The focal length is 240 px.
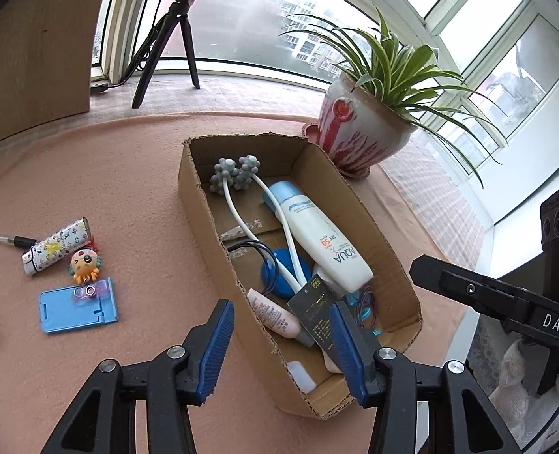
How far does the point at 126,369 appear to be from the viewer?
64 millimetres

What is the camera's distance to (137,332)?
0.506ft

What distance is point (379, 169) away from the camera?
0.493 metres

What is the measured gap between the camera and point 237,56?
471 millimetres

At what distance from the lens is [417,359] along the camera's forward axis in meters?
0.251

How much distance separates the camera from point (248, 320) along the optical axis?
151 mm

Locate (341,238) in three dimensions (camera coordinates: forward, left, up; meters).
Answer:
(0.232, -0.060, -0.010)

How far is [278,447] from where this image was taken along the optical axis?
140 mm

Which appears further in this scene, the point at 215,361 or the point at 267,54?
the point at 267,54

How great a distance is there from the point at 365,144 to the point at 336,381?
1.024 ft

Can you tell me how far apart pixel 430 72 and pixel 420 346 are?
1.170ft

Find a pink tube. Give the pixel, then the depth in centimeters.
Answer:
[273,314], 18.6 centimeters

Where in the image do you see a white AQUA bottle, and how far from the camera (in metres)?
[320, 237], 0.225 metres

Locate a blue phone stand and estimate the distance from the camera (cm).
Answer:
[77,306], 13.6 cm

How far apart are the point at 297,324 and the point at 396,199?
368 mm

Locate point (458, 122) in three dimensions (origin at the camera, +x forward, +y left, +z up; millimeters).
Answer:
(201, -202, 123)

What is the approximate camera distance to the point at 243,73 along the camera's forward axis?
490mm

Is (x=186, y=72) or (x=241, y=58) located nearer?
(x=186, y=72)

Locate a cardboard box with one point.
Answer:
(383, 245)

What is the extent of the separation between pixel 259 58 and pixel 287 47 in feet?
0.267

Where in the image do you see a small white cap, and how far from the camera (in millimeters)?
(301, 375), 175 millimeters

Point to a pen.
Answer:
[0,238]

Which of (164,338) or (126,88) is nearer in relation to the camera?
(164,338)
